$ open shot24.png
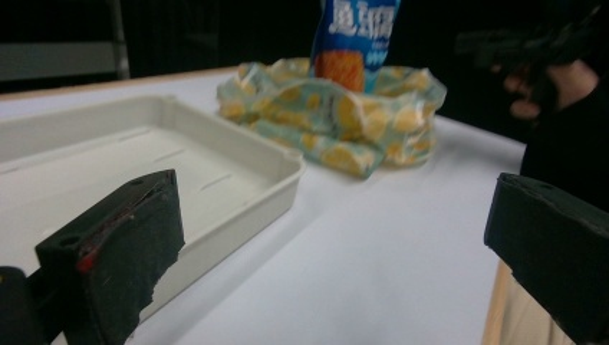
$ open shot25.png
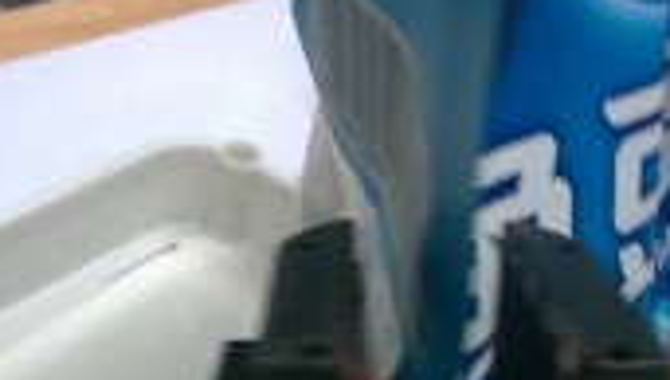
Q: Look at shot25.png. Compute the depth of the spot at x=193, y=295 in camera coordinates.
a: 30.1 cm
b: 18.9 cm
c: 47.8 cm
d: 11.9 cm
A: a: 30.1 cm
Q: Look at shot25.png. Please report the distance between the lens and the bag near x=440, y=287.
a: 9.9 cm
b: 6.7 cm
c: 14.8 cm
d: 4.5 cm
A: a: 9.9 cm
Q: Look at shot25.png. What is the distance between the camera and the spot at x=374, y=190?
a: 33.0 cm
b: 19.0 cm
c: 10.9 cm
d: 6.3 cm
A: c: 10.9 cm
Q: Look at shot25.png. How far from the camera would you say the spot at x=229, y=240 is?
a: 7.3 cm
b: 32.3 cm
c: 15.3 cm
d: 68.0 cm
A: b: 32.3 cm
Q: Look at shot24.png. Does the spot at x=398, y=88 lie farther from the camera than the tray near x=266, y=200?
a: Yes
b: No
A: a: Yes
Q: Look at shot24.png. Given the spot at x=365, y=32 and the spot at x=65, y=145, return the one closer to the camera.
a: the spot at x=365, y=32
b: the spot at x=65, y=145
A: b: the spot at x=65, y=145
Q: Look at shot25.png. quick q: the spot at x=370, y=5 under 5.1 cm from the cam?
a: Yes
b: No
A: b: No
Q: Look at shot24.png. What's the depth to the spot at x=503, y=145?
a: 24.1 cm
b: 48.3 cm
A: b: 48.3 cm
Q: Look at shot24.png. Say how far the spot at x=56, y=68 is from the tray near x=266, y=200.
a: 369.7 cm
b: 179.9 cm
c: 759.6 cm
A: b: 179.9 cm
